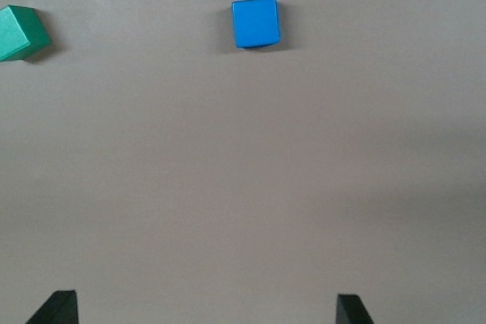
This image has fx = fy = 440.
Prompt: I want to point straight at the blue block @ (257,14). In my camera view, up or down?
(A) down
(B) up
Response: B

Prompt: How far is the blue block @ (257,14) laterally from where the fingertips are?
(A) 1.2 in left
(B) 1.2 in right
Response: B

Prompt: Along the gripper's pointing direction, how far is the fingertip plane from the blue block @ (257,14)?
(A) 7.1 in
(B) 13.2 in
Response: B

